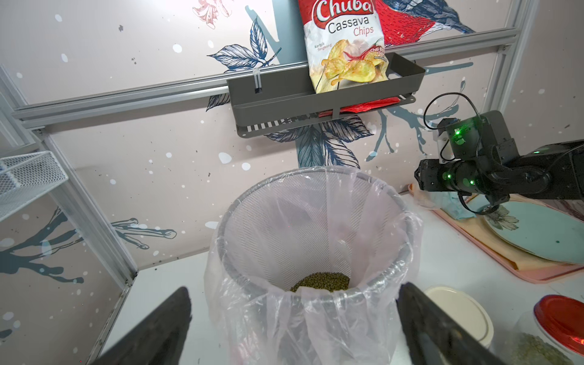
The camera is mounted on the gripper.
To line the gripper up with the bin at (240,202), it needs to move 7.6 centimeters to the left.
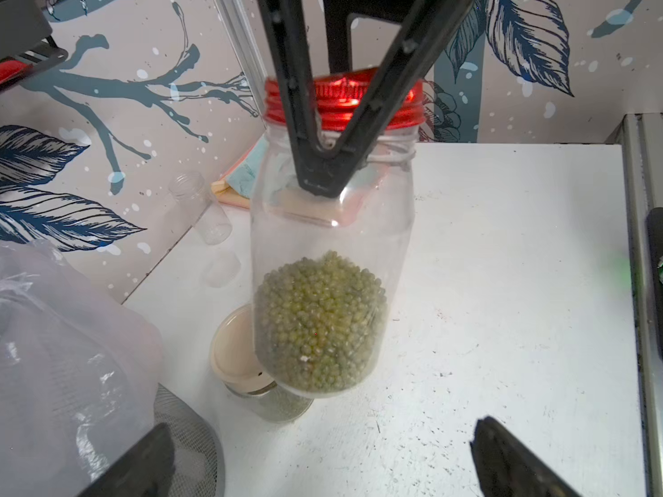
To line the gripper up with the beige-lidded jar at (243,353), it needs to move 7.0 centimeters to the left.
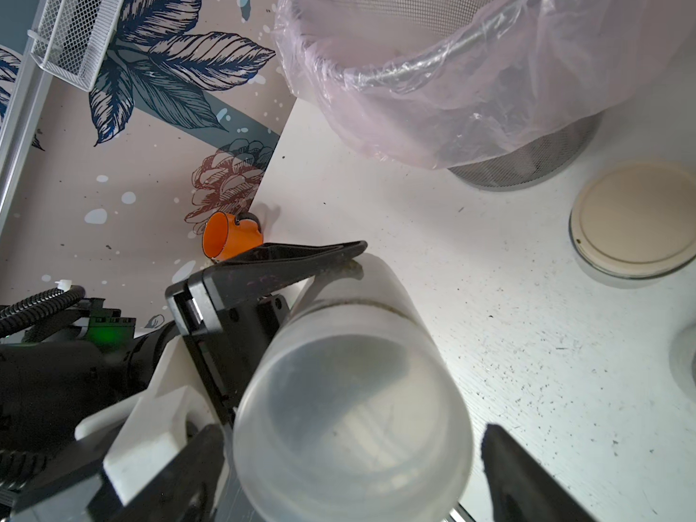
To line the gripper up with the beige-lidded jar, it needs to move 20.9 centimeters to the right.
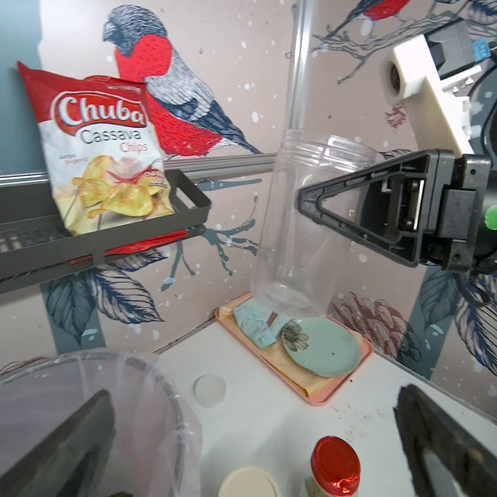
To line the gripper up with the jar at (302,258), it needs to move 3.8 centimeters to the right.
